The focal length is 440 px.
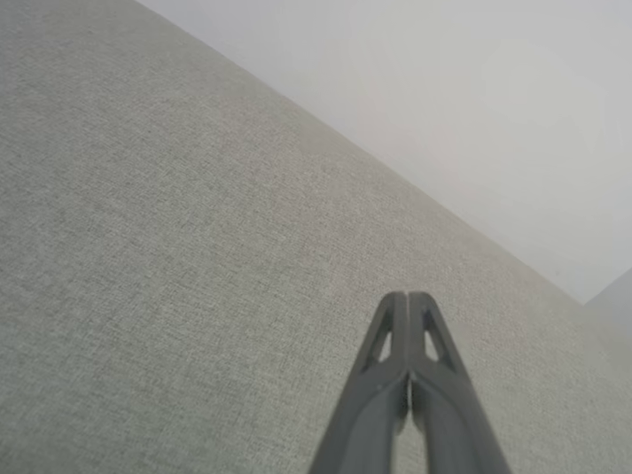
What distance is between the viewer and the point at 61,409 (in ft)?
0.584

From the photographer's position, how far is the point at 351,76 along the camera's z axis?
0.640 meters

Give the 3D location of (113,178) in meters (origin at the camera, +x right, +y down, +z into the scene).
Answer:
(-0.109, -0.032, 0.265)

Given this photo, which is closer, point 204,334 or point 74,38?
point 204,334

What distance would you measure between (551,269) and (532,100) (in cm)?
32.6

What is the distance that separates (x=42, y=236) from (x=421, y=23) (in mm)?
530

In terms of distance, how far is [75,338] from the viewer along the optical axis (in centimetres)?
19.6

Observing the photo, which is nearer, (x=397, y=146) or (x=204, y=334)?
(x=204, y=334)

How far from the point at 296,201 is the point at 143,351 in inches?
6.16

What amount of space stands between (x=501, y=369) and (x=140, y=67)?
1.175ft

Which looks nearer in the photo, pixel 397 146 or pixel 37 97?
pixel 37 97

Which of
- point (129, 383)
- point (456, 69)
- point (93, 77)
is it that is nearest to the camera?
point (129, 383)

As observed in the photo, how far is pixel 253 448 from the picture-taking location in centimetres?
19.5

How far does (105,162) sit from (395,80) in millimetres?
463

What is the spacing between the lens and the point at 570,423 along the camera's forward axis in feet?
0.963

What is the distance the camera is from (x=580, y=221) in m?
0.674

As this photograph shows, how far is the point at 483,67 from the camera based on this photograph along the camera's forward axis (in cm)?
58.4

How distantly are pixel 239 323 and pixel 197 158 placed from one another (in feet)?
0.434

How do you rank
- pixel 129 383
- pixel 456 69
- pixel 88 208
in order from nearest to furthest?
1. pixel 129 383
2. pixel 88 208
3. pixel 456 69

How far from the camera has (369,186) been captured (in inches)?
15.70

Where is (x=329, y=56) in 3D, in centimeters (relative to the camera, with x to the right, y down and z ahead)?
(1.9, -26.0, 63.3)

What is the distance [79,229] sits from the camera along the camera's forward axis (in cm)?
23.1

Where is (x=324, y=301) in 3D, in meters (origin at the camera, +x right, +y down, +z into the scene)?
(0.006, 0.039, 0.267)
